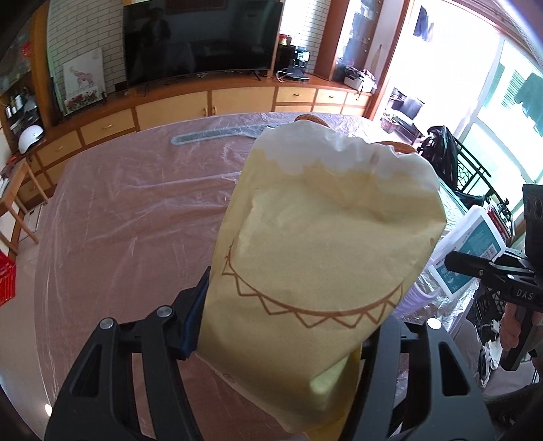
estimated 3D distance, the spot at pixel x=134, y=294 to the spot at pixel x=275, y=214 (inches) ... 5.9
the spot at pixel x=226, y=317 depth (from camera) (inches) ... 2.6
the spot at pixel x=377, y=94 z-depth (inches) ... 78.2
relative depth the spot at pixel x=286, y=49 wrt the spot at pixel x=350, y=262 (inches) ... 54.2
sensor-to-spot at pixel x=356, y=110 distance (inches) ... 86.2
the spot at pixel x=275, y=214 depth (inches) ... 3.2
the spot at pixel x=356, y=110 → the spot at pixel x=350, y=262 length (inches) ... 109.0
